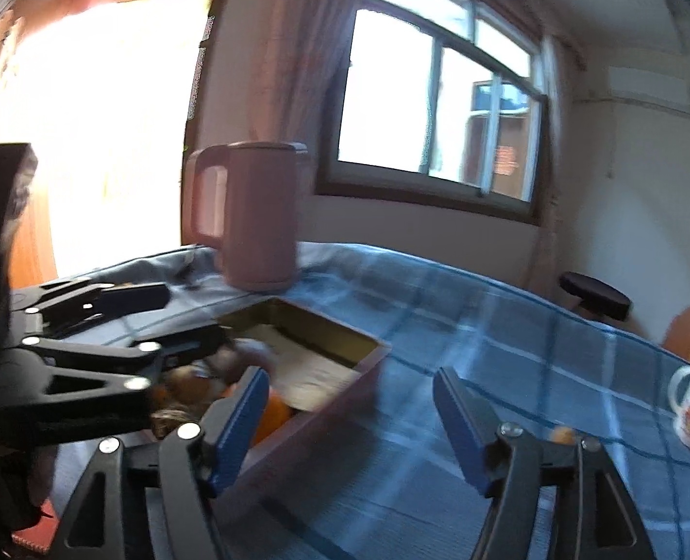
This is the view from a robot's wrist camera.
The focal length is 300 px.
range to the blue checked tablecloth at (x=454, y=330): 36.6 centimetres.
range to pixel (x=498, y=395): 25.6 centimetres.
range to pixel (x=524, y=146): 185.2 centimetres.
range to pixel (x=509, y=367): 30.0 centimetres.
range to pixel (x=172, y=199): 103.8 centimetres.
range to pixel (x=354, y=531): 12.7 centimetres.
